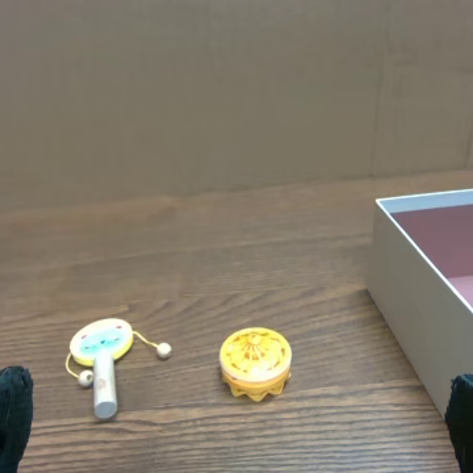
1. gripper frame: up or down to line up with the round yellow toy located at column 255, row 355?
down
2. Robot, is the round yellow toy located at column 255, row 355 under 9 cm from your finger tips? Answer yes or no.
no
